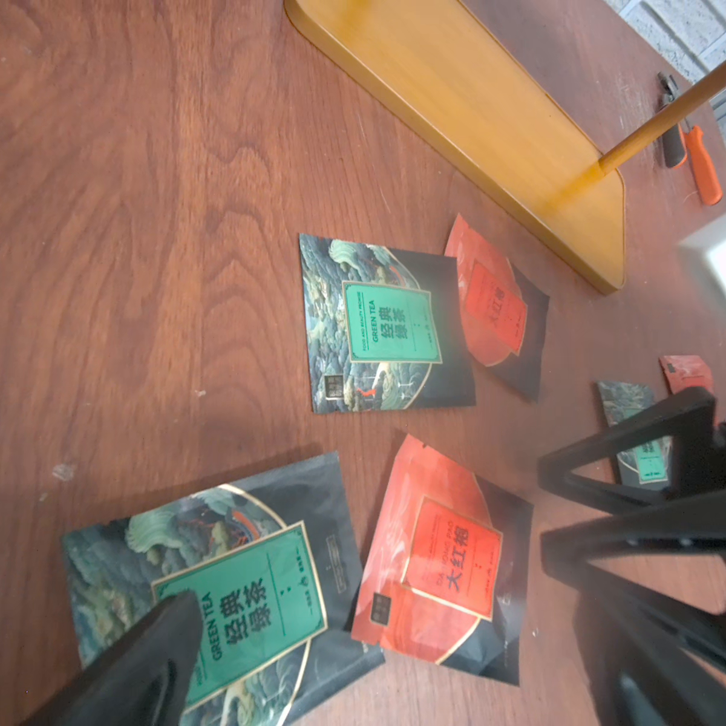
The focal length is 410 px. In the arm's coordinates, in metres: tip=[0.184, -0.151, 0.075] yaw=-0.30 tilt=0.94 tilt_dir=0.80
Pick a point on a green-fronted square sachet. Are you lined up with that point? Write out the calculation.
Green-fronted square sachet: pixel (257, 588)
Where the gripper would land if lowered vertically: (295, 574)
Offset right in the image ≈ -0.014 m
Offset up in the image ≈ -0.003 m
Image right, in the arm's axes = (cos(yaw), sin(yaw)) = (cos(-0.30), sin(-0.30)) = (0.955, -0.296)
Image up, in the arm's axes = (-sin(yaw), cos(yaw)) = (0.296, 0.955)
Move = offset right × image right + offset up × image up = -0.014 × (0.955, -0.296) + (-0.003) × (0.296, 0.955) = (-0.014, 0.001) m
Target = tip + move = (0.184, -0.151) + (-0.014, 0.001) = (0.170, -0.150) m
Length of the move = √((-0.014)² + 0.001²) = 0.014 m
Lined up (within 0.02 m)? 0.014 < 0.02, so yes
